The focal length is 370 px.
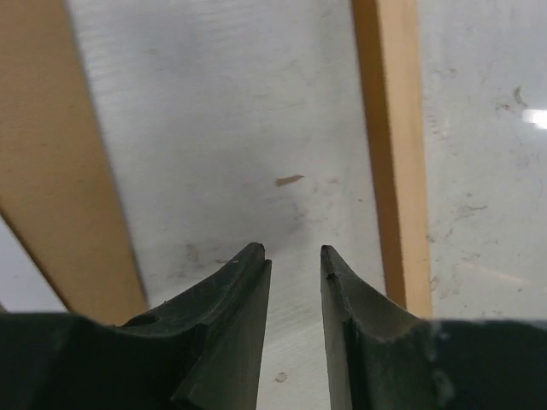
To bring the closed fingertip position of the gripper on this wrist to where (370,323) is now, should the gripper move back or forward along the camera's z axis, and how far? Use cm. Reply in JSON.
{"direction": "back", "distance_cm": 7.9}

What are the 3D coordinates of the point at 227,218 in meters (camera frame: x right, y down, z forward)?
(-0.019, 0.006, 0.158)

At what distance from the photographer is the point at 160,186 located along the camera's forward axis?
0.478ft

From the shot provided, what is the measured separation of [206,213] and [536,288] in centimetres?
22.8

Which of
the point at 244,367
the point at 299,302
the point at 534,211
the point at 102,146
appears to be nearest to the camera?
the point at 244,367

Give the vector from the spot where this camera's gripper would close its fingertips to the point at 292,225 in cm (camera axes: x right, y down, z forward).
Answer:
(0.1, -1.0, 1.8)

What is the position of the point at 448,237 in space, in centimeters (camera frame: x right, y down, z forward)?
(9.7, 1.8, 19.7)

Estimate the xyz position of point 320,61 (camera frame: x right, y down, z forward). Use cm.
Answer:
(1.9, -5.6, 14.5)

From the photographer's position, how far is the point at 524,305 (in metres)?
0.238

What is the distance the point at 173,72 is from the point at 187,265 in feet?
0.253

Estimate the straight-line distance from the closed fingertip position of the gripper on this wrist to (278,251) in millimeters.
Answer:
22

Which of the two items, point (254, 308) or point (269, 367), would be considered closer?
point (254, 308)

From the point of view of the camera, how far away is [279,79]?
0.144 metres

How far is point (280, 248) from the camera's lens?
0.170 metres

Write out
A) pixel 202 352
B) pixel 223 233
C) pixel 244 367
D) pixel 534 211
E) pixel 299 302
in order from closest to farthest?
1. pixel 202 352
2. pixel 244 367
3. pixel 223 233
4. pixel 299 302
5. pixel 534 211

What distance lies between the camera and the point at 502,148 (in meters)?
0.185

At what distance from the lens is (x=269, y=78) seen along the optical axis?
14.2 centimetres

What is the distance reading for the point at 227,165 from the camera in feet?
0.492

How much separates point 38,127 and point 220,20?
2.74 inches

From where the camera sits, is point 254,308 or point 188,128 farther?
point 188,128

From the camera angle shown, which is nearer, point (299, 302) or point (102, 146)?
point (102, 146)

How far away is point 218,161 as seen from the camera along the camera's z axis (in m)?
0.148

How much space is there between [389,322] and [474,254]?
0.546 feet

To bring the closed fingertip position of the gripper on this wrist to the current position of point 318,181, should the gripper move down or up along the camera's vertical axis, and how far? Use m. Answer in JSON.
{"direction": "up", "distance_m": 0.029}

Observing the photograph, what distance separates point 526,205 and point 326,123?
0.141 meters

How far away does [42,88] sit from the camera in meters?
0.122
